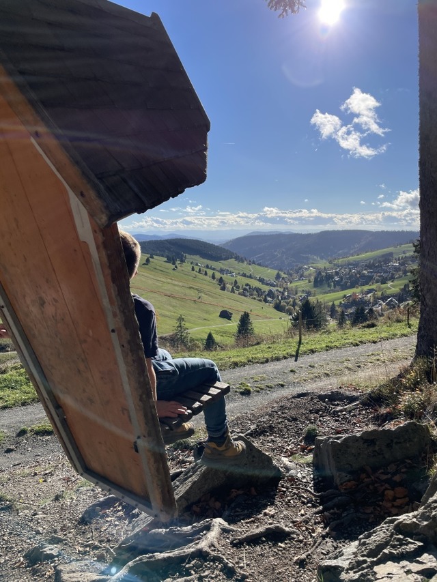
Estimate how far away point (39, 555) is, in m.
3.348
